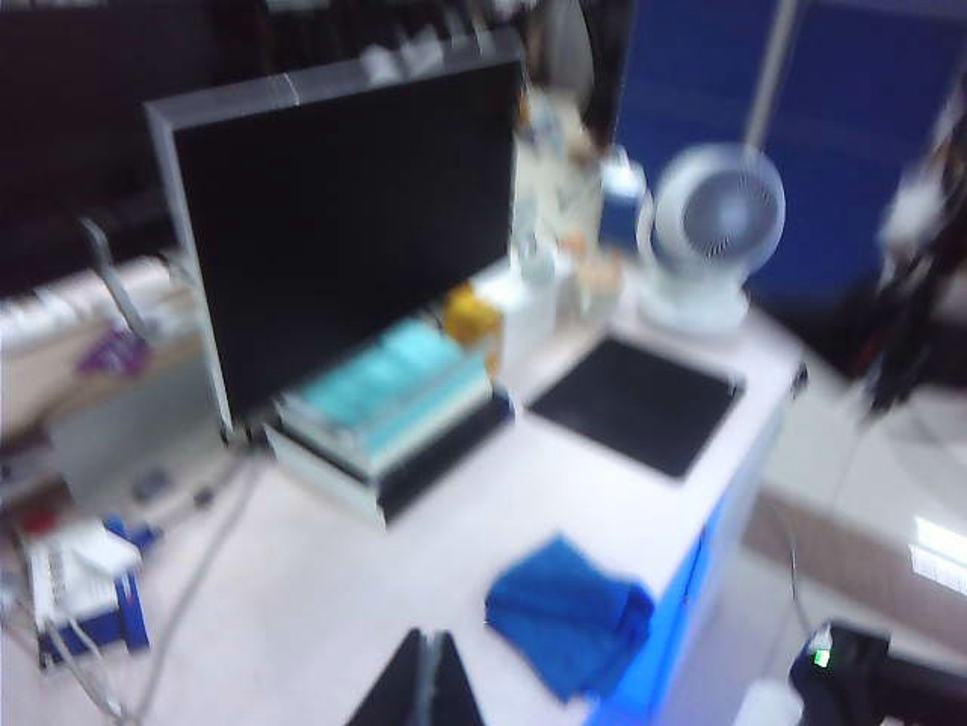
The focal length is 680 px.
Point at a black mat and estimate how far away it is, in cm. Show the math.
Location: (635, 403)
Edge pixels: (573, 368), (714, 433)
Apparent span = √((714 − 573)² + (433 − 368)²) = 155 px
Actual span ≈ 25.9 cm
Distance from the camera = focal length × actual span / apparent span = 680 × 25.9 / 155 = 113.6 cm
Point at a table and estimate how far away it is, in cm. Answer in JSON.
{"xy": [331, 604], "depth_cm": 77.4}
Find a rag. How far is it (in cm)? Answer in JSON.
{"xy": [568, 613], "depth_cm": 75.7}
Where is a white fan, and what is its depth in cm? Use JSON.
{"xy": [710, 229], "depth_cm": 107.6}
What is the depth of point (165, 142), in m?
0.568
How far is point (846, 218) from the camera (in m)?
1.360
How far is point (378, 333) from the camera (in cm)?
89.1
